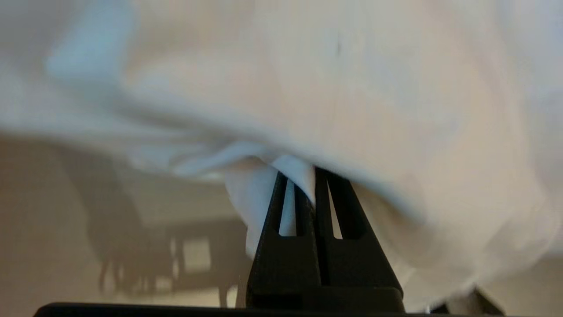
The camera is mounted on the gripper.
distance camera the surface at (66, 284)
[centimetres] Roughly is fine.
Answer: 73
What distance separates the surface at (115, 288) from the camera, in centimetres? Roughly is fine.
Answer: 75
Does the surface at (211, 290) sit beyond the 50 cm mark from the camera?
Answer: Yep.
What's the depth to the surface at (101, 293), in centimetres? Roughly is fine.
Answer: 75
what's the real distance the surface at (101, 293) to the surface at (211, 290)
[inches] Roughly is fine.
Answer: 11
